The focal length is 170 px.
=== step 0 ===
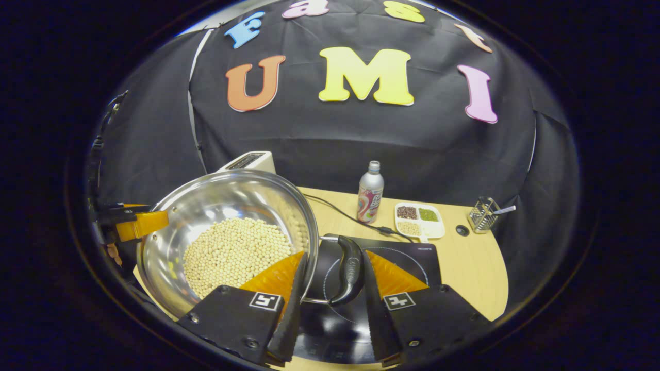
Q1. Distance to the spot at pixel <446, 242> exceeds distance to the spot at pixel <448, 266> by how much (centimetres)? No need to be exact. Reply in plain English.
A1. The spot at pixel <446, 242> is farther by 7 centimeters.

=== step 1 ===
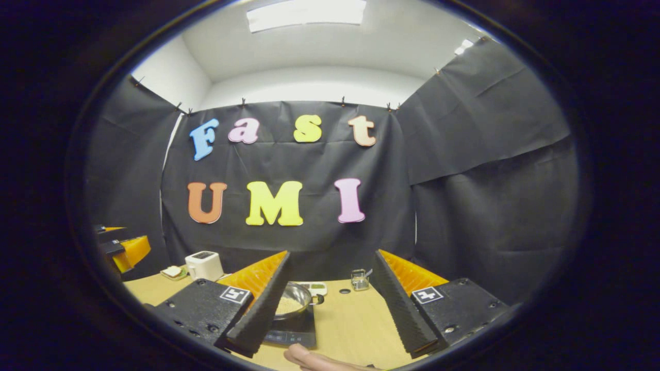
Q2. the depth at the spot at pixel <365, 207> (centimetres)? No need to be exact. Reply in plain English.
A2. Maybe 104 centimeters.

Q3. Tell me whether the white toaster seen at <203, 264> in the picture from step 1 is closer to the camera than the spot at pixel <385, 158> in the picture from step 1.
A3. yes

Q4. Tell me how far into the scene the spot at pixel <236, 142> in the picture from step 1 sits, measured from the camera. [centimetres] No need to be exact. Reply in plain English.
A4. The spot at pixel <236, 142> in the picture from step 1 sits about 101 centimeters away.

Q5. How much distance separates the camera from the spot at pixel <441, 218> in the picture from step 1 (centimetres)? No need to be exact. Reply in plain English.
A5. I'd estimate 76 centimeters.

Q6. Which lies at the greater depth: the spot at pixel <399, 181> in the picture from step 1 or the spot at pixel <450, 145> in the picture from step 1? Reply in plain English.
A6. The spot at pixel <399, 181> in the picture from step 1 is farther.

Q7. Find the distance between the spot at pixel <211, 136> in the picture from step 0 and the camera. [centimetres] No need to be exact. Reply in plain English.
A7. Around 61 centimeters.

